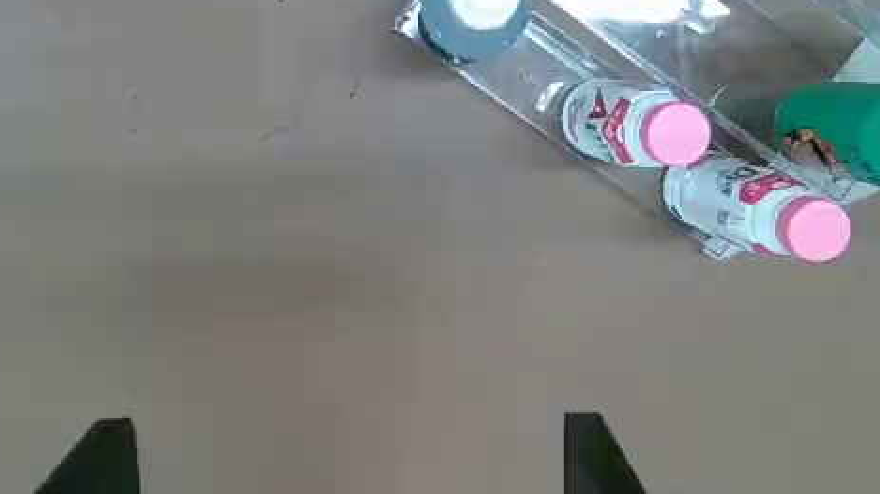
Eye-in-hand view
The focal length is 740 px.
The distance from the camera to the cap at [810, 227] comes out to 18 in.
